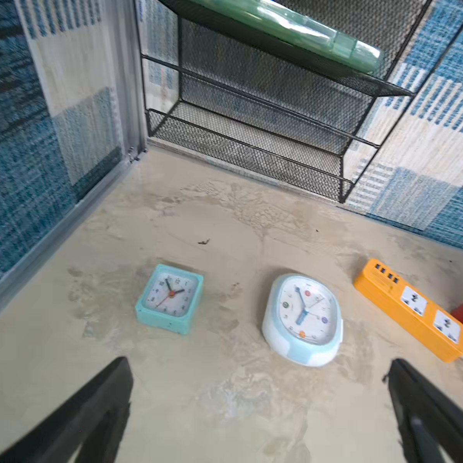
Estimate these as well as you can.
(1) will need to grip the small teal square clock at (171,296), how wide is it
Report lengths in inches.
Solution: 2.4 inches
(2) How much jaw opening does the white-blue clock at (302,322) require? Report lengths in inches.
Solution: 3.7 inches
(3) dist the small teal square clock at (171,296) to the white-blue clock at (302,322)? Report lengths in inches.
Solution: 6.0 inches
